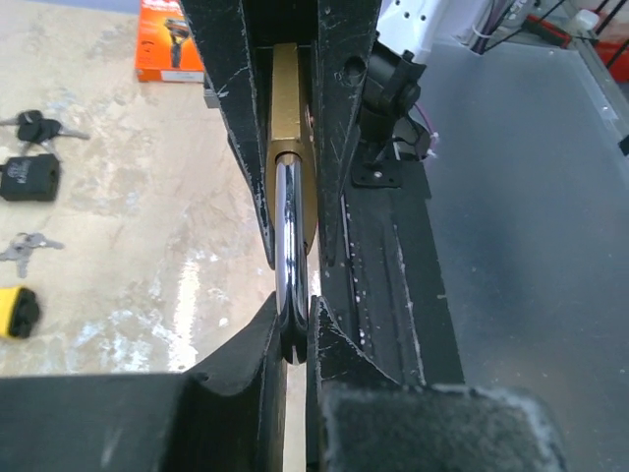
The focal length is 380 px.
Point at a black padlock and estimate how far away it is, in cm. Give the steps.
Position in the image: (29, 176)
Opposite edges: (30, 156), (30, 200)
Apparent size = 200 - 156 = 44 px
Physical size ≈ 5.1 cm
Distance = focal length × physical size / apparent size = 380 × 5.1 / 44 = 44.0 cm
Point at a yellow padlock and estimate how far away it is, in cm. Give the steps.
Position in the image: (18, 300)
Opposite edges: (20, 286), (20, 338)
Apparent size = 338 - 286 = 52 px
Physical size ≈ 4.8 cm
Distance = focal length × physical size / apparent size = 380 × 4.8 / 52 = 35.1 cm
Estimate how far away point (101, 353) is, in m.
0.369
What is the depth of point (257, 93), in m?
0.138
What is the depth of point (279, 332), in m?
0.113
